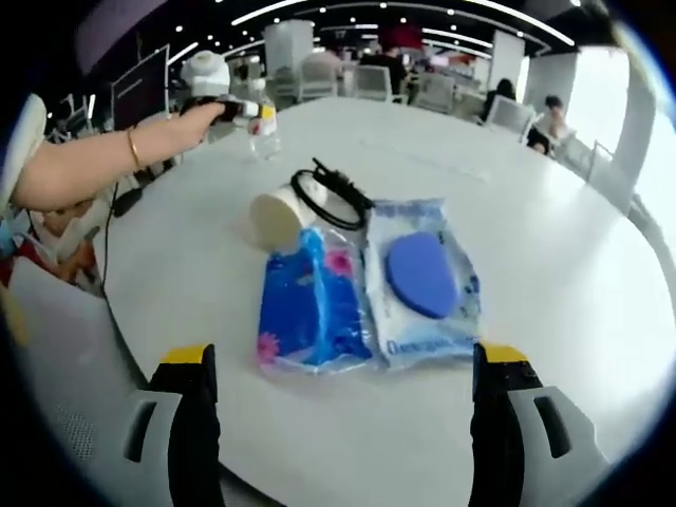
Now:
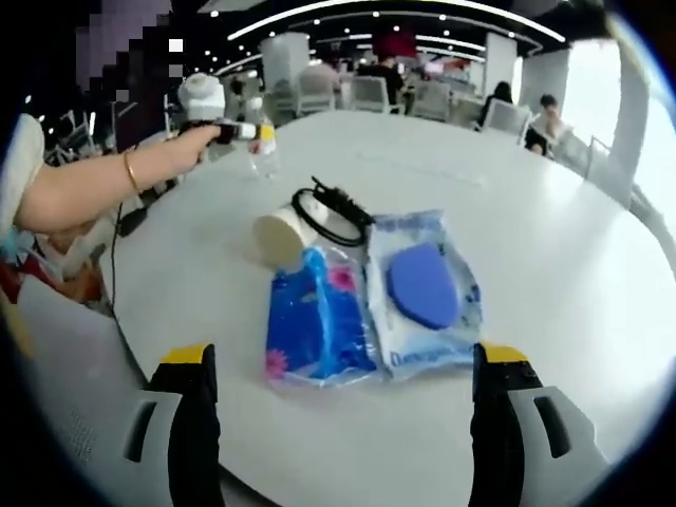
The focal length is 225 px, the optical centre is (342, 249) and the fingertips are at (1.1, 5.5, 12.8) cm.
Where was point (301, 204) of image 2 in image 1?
[300, 184]
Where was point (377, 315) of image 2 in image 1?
[374, 301]
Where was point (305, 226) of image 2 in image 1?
[304, 207]
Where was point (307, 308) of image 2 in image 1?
[303, 291]
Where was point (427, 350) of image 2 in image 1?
[425, 340]
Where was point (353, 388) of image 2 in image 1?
[348, 375]
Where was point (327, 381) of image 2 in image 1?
[321, 368]
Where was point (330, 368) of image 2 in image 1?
[324, 354]
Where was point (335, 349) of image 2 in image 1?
[330, 334]
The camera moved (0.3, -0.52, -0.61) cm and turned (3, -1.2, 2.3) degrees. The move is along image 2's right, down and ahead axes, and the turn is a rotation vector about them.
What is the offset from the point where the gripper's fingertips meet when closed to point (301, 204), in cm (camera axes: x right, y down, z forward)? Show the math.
Match in image 1: (300, 184)
Lens distortion: small
Corrected for the turn = (300, 184) rotated by (-3, 1.2, -2.3) degrees = (303, 198)
Parallax in y = 198 - 204 = -6 px, too small to triangulate
Depth ≈ 25.8 cm
Right of the camera ≈ -4.8 cm
Down from the camera ≈ -5.3 cm
From the fingertips = (right, down, depth) - fingertips = (-4.8, -5.3, 25.8) - (1.1, 5.5, 12.8) = (-5.9, -10.8, 13.0) cm
Between the fingers? no
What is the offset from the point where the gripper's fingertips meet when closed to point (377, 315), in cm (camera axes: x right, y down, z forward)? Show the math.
Match in image 1: (374, 301)
Lens distortion: small
Corrected for the turn = (374, 301) rotated by (-3, 1.2, -2.3) degrees = (382, 312)
Parallax in x = 382 - 377 = 5 px, too small to triangulate
Depth ≈ 19.3 cm
Right of the camera ≈ 3.1 cm
Down from the camera ≈ 5.9 cm
From the fingertips = (right, down, depth) - fingertips = (3.1, 5.9, 19.3) - (1.1, 5.5, 12.8) = (2.0, 0.4, 6.5) cm
Between the fingers? no
